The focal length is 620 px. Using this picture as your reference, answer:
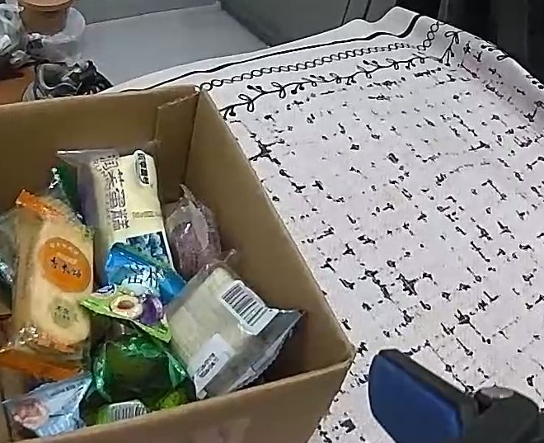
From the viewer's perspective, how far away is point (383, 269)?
427mm

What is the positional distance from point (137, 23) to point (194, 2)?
19.9cm

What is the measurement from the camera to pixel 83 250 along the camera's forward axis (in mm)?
317

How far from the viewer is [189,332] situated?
29.4cm

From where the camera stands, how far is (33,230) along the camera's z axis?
12.31 inches

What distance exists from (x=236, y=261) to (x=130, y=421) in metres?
0.149

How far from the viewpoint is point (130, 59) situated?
1403 mm

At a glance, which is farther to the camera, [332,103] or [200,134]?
[332,103]

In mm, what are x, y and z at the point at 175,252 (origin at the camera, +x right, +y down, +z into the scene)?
(-55, 18, 349)

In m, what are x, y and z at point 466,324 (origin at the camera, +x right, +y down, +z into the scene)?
(0.136, 0.071, 0.407)

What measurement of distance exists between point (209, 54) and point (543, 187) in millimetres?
1112

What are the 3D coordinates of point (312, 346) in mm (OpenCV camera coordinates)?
(20, 57, 279)

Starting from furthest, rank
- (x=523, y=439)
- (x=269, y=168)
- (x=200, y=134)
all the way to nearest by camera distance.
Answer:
1. (x=269, y=168)
2. (x=200, y=134)
3. (x=523, y=439)

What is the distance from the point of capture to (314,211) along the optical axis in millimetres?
452

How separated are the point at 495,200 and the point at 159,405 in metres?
0.337

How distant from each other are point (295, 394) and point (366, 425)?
0.112 meters

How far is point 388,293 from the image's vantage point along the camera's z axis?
41.4 centimetres

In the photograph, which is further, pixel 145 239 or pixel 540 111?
pixel 540 111

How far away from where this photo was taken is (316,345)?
0.905 feet

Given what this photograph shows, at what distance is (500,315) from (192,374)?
0.811 feet

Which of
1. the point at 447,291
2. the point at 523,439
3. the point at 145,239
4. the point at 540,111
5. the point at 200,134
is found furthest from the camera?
the point at 540,111

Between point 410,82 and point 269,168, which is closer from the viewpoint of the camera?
point 269,168

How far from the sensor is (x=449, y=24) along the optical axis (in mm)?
697
